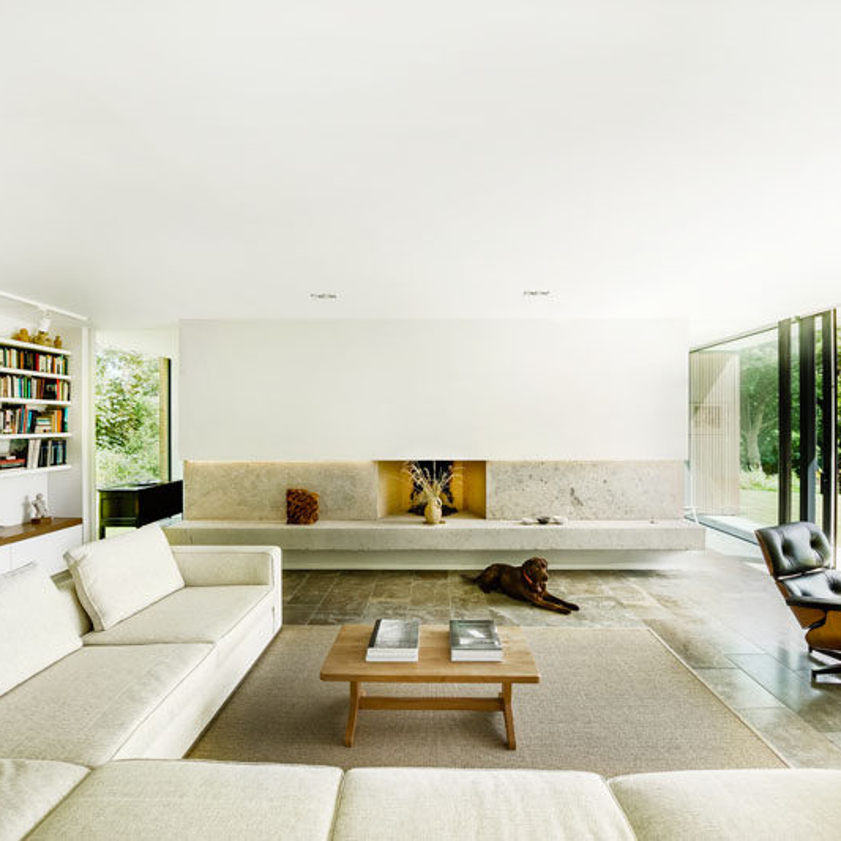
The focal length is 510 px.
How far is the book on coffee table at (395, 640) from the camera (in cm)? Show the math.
Endpoints: (367, 644), (419, 644)
True size ≈ 26.3 cm
Apparent size = 419 - 367 = 52 px
Depth = focal length * true size / apparent size = 510 * 26.3 / 52 = 257.9 cm
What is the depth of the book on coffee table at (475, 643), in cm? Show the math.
Endpoints: (449, 644), (502, 644)
True size ≈ 26.2 cm
Apparent size = 502 - 449 = 53 px
Depth = focal length * true size / apparent size = 510 * 26.2 / 53 = 252.1 cm
